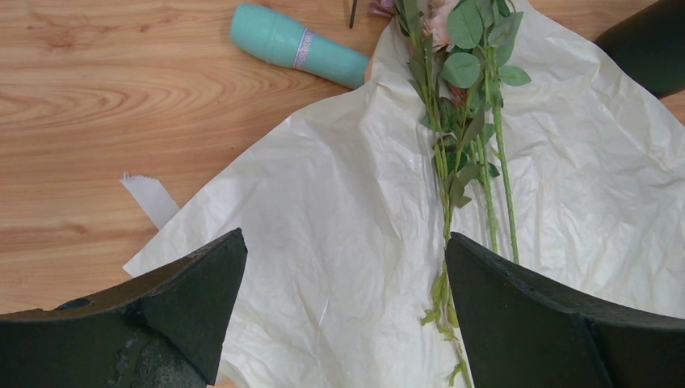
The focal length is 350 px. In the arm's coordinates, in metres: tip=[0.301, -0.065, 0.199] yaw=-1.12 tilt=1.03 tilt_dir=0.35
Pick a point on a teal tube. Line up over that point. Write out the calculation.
Teal tube: at (272, 36)
Spot straight below the gripper: (316, 241)
Gap right in the picture ≈ -0.045 m
Gap up in the picture ≈ 0.176 m
Picture right, in the arm's axes = (cos(yaw), sin(yaw)) = (cos(-1.12), sin(-1.12)) = (0.436, -0.900)
Picture up, in the arm's axes = (-sin(yaw), cos(yaw)) = (0.900, 0.436)
Move = gap right * picture right + gap up * picture up = -0.045 * (0.436, -0.900) + 0.176 * (0.900, 0.436) = (0.139, 0.117) m
Target = tip + move = (0.301, -0.065) + (0.139, 0.117) = (0.440, 0.052) m
Length of the move = sqrt(0.139^2 + 0.117^2) = 0.182 m
Already lined up (within 0.02 m)? 0.182 >= 0.02, so no
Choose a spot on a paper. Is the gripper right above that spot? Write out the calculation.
Paper: at (324, 193)
Spot straight below the gripper: (316, 241)
Gap right in the picture ≈ 0.004 m
Gap up in the picture ≈ 0.039 m
Picture right, in the arm's axes = (cos(yaw), sin(yaw)) = (cos(-1.12), sin(-1.12)) = (0.436, -0.900)
Picture up, in the arm's axes = (-sin(yaw), cos(yaw)) = (0.900, 0.436)
Move = gap right * picture right + gap up * picture up = 0.004 * (0.436, -0.900) + 0.039 * (0.900, 0.436) = (0.037, 0.013) m
Target = tip + move = (0.301, -0.065) + (0.037, 0.013) = (0.338, -0.052) m
Length of the move = sqrt(0.037^2 + 0.013^2) = 0.039 m
Lined up (within 0.02 m)? 0.039 >= 0.02, so no
